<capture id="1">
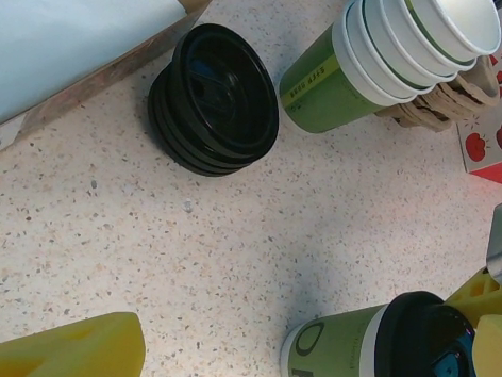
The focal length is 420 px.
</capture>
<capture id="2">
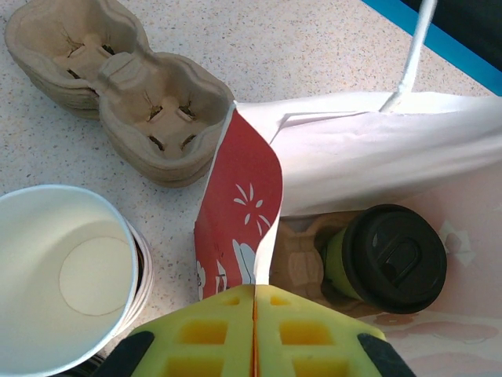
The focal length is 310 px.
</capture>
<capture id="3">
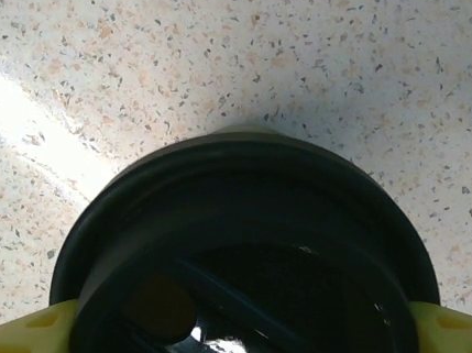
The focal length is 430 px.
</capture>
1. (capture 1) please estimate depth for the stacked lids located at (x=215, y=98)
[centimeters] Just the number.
27.8
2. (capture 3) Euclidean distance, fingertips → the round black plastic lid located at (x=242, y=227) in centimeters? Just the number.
3.1
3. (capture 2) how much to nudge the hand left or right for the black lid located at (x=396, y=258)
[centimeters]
11.1 to the right
